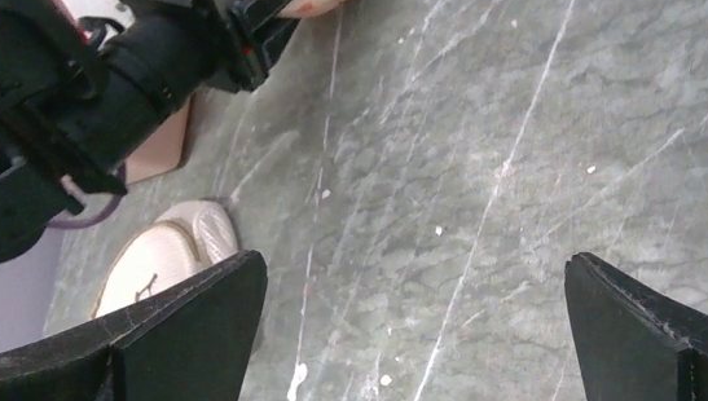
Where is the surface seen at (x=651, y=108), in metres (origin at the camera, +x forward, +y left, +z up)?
(0.251, -0.143, 0.044)

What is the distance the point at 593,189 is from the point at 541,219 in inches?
1.23

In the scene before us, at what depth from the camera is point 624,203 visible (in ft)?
0.826

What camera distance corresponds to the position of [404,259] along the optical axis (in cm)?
34.7

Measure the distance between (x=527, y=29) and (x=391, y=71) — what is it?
10.8 cm

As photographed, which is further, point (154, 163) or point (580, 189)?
point (154, 163)

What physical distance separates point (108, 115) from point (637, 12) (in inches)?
11.98

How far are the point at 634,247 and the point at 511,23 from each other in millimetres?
155

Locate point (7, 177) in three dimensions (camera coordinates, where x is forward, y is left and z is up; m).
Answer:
(0.327, 0.182, 0.012)

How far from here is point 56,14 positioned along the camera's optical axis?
319mm

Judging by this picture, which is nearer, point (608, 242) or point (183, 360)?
point (183, 360)

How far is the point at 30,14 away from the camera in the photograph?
31.0 cm

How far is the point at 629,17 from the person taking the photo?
26.9cm

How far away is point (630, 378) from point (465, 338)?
0.214 metres

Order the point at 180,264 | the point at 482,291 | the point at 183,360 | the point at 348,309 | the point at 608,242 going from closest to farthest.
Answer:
the point at 183,360, the point at 608,242, the point at 482,291, the point at 348,309, the point at 180,264

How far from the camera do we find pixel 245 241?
1.564ft

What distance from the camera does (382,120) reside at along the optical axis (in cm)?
38.8

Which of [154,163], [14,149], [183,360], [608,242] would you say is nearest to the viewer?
[183,360]

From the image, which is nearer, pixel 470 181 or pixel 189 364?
pixel 189 364

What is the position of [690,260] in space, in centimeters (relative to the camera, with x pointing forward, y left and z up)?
(22.5, -14.6, -2.6)

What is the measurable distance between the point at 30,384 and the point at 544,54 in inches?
11.49

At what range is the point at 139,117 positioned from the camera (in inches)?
14.49

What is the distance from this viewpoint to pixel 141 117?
37.0cm
